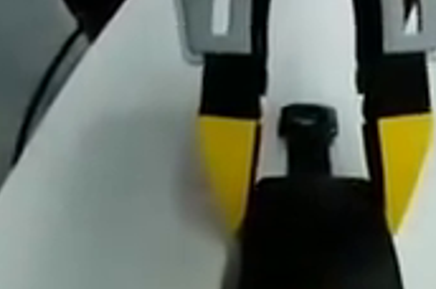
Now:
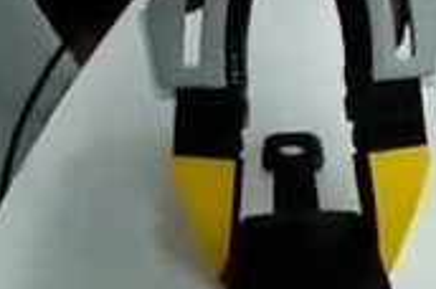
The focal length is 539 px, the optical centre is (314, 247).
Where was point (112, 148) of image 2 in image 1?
[124, 118]
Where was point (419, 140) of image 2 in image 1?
[424, 109]
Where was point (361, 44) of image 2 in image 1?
[372, 20]
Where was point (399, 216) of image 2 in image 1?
[404, 180]
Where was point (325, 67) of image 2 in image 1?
[338, 47]
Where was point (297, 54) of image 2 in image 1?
[303, 37]
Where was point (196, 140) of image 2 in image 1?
[221, 102]
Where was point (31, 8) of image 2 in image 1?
out of view
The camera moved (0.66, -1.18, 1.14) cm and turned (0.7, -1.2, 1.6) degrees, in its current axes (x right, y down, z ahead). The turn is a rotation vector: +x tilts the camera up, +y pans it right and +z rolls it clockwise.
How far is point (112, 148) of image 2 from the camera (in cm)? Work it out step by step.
In image 1: (124, 118)
Lens distortion: too large to triangulate
Depth ≈ 27.0 cm
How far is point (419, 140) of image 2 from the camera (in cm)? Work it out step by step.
In image 1: (424, 109)
Lens distortion: too large to triangulate
Depth ≈ 18.1 cm
